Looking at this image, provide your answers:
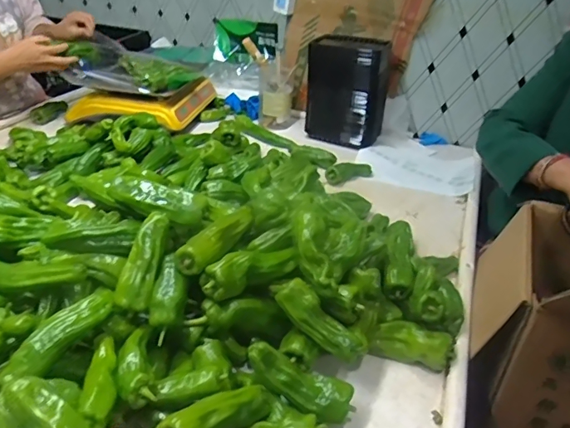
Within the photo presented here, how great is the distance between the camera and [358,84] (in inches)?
47.05

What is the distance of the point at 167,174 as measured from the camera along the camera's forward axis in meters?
1.043

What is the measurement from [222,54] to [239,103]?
0.669 ft

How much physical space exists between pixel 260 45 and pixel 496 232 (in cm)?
86.5

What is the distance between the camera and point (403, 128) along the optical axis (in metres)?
1.337

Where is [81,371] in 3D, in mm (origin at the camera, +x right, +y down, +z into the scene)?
(-228, 176, 533)

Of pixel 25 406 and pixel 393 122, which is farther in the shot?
pixel 393 122

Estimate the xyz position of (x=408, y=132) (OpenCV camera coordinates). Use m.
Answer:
(0.347, -0.230, 1.344)

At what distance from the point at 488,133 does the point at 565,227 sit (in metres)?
0.260

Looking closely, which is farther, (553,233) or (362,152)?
(362,152)

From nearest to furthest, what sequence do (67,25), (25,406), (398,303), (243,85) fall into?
1. (25,406)
2. (398,303)
3. (67,25)
4. (243,85)

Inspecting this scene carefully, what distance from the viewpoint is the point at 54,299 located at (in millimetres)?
597

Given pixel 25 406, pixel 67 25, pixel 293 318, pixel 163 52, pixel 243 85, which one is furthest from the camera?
pixel 163 52

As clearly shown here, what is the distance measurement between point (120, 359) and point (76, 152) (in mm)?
666

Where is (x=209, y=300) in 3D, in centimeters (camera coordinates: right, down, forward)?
(-9.3, 10.8, 59.3)

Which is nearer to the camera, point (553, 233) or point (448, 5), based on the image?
point (553, 233)

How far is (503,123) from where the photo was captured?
91.5 centimetres

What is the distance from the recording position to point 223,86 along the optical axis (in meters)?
1.529

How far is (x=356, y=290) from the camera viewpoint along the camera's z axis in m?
0.620

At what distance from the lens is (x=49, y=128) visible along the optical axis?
1.273 meters

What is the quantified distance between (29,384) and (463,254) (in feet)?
2.454

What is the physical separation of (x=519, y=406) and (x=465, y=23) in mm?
977

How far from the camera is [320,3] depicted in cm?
128.6
